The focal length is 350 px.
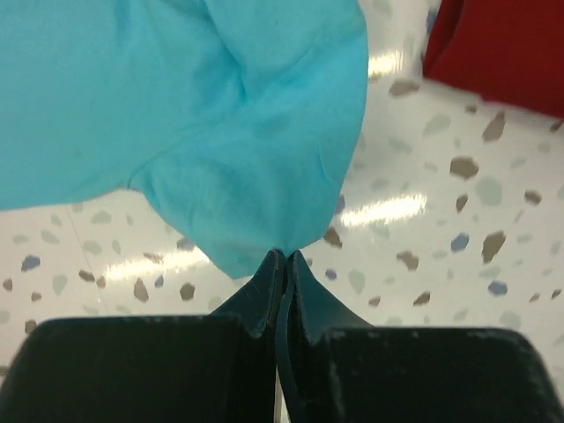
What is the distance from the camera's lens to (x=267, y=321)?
76mm

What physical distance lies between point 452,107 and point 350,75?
0.081m

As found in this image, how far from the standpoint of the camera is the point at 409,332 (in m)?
0.033

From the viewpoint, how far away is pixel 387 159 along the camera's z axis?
0.255 meters

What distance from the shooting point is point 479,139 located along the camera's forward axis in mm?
249

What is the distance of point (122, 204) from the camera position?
0.887 feet

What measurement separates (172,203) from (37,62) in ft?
0.454

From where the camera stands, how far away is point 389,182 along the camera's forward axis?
0.259m

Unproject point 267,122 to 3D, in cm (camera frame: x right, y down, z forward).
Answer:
(-1.4, -6.3, 23.2)

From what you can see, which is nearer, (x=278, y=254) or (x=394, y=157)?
(x=278, y=254)

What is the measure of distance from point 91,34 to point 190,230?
15.1cm

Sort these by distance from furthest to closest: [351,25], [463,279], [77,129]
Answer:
[463,279], [77,129], [351,25]

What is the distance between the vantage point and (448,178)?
25.6 centimetres

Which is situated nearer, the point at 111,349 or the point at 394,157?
the point at 111,349

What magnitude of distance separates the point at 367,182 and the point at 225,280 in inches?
5.37

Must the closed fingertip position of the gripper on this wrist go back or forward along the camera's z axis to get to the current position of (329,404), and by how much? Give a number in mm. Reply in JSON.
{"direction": "back", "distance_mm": 115}

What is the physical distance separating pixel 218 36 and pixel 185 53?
2.5 cm

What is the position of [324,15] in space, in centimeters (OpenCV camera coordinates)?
(2.2, -12.7, 21.6)

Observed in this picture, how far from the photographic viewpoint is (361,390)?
30 millimetres

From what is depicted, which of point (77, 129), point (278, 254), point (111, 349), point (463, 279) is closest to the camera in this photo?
point (111, 349)

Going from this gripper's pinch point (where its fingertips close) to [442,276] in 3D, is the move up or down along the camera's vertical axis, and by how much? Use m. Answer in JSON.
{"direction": "down", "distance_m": 0.029}

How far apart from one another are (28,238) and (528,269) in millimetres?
403

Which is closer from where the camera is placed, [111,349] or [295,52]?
[111,349]

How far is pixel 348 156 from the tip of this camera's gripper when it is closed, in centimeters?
11.3

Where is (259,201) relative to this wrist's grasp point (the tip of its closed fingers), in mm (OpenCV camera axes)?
(-18, -28, 76)

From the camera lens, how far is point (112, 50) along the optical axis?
23.8cm

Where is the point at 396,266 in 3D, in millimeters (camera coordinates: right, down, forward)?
(85, 39, 274)
